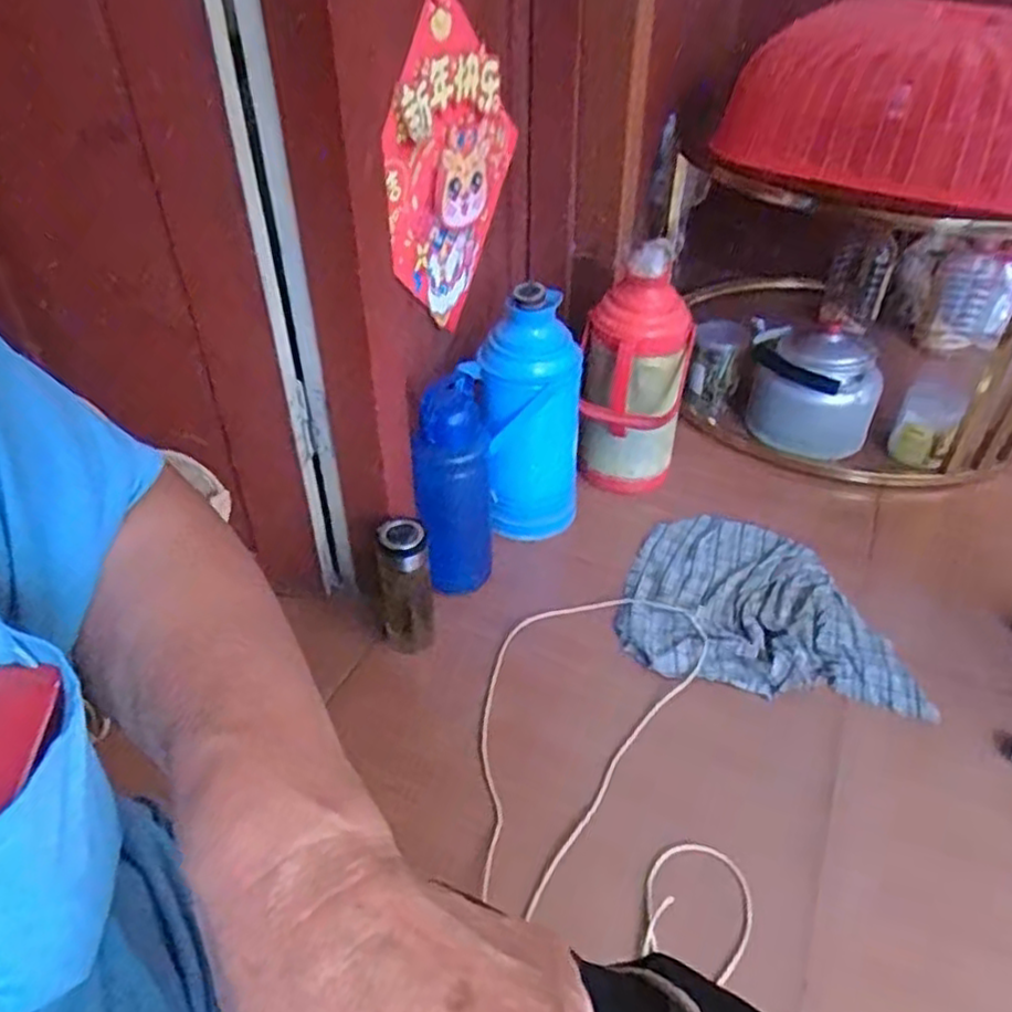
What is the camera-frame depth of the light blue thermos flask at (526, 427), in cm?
109.8
